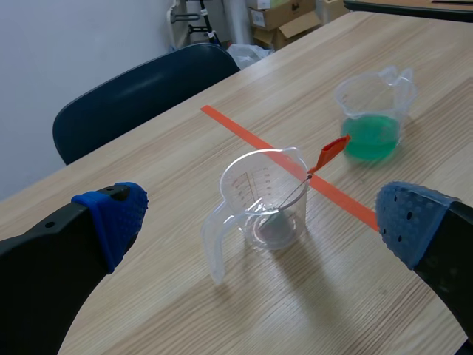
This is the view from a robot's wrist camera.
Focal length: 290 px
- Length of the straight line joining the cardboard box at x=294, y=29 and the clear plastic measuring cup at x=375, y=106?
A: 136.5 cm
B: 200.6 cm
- B
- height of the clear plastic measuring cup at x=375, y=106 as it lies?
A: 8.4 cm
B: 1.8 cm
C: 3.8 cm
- A
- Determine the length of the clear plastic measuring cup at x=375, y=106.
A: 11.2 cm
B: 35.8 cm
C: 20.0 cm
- A
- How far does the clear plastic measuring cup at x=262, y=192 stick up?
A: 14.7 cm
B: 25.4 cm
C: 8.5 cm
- C
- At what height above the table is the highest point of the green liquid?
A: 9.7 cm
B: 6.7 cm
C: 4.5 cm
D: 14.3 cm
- B
